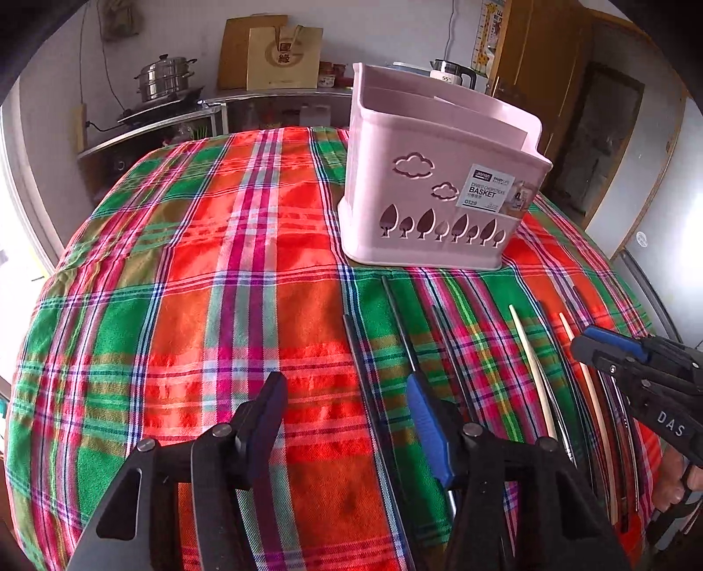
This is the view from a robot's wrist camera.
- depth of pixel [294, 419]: 12.3 cm
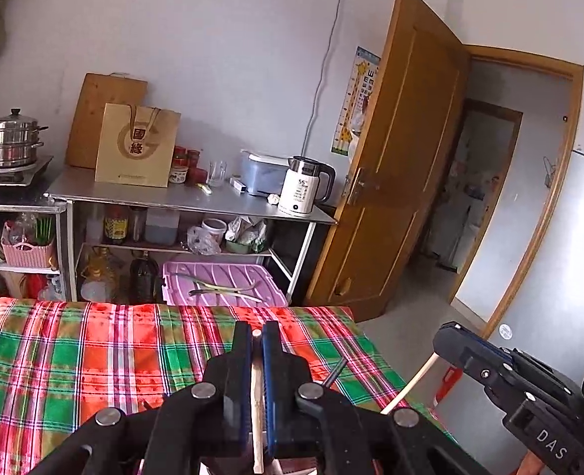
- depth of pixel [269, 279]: 153.3 cm
